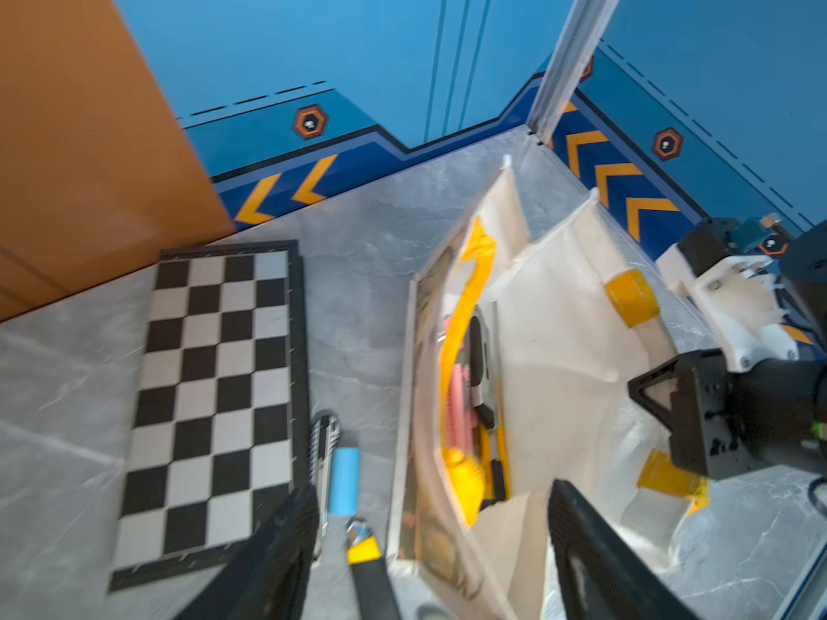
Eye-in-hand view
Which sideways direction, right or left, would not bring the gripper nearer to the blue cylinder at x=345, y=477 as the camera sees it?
Right.
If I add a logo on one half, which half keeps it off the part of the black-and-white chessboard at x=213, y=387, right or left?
Right.
